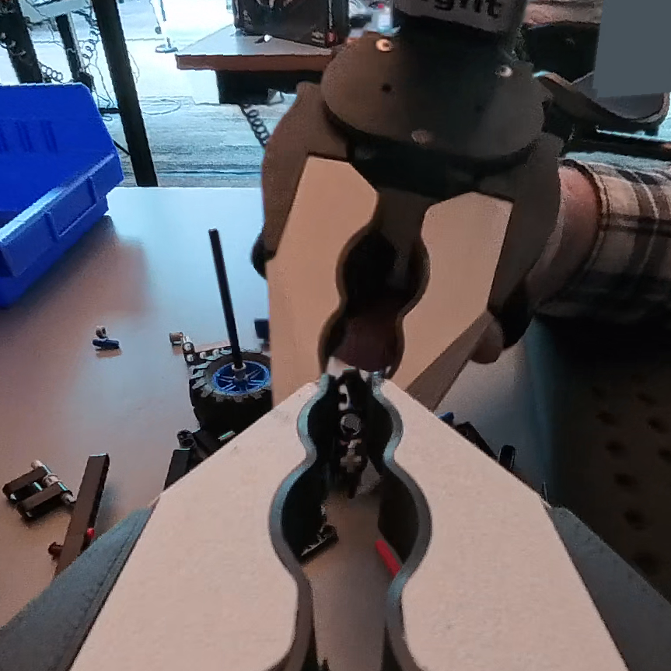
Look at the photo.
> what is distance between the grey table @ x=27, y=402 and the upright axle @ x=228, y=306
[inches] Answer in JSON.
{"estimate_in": 5.7}
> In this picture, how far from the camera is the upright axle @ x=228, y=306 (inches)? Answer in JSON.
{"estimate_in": 12.4}
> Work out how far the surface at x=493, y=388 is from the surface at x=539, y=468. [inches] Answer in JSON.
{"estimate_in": 2.7}
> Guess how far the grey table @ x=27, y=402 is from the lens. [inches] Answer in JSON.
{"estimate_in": 14.4}
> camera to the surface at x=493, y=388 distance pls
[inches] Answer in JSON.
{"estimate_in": 14.0}
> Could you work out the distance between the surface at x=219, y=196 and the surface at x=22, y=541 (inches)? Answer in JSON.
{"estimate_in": 17.1}
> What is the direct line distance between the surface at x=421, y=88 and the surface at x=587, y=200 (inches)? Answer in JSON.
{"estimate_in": 5.4}
